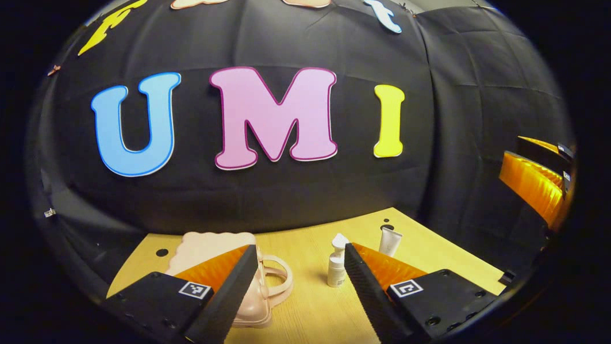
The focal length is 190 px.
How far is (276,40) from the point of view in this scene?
16.62 inches

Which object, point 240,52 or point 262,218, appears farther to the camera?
point 262,218

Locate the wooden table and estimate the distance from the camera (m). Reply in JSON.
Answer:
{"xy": [306, 297], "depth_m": 0.352}

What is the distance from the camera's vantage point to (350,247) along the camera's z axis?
0.428 feet

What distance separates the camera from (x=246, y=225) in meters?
0.584

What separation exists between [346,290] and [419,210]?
2.247 ft

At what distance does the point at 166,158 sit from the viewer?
41.4cm

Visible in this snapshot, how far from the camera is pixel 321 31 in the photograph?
0.450m

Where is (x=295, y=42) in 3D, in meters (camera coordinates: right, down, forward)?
(-0.026, -0.460, 0.441)

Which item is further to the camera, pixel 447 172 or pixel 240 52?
pixel 447 172

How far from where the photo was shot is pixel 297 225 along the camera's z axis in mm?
637

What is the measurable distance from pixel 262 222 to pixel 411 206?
2.297 feet

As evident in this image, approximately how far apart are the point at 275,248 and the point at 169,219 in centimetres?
39.4

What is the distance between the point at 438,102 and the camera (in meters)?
0.682

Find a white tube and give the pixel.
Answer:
(390, 240)

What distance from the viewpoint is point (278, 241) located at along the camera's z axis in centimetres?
58.2

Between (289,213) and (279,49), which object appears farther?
(289,213)

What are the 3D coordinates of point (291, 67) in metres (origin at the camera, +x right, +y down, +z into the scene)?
(-0.039, -0.353, 0.468)

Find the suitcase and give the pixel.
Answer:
(254,291)

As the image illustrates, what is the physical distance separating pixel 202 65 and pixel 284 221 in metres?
0.628

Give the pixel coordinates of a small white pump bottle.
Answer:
[337,266]
